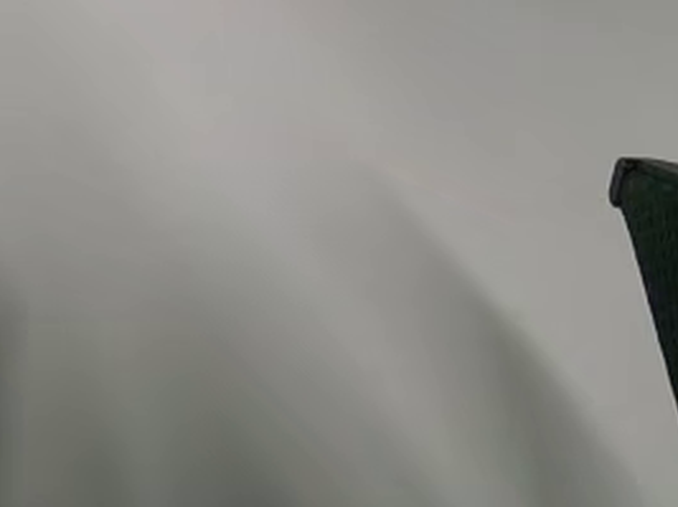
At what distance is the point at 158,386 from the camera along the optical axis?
14.9 cm

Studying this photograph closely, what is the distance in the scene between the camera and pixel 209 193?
0.175m

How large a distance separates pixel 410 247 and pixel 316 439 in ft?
0.139

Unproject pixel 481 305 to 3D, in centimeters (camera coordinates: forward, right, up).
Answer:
(17.3, 2.3, -0.8)

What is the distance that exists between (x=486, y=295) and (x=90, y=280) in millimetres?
66

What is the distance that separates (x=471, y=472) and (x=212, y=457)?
0.124 feet

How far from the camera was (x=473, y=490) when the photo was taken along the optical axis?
152mm

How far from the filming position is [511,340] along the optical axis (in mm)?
170

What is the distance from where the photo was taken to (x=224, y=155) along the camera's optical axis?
182 mm

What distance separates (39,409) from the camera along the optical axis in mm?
141

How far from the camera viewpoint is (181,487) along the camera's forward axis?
0.140 metres

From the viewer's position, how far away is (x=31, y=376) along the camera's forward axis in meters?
0.144

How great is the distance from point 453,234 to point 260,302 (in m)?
0.039

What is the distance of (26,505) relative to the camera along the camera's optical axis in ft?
0.432

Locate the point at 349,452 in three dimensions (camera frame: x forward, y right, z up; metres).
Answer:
(0.151, 0.001, -0.028)

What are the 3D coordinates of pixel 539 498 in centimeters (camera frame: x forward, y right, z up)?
(15.3, 2.8, -3.4)
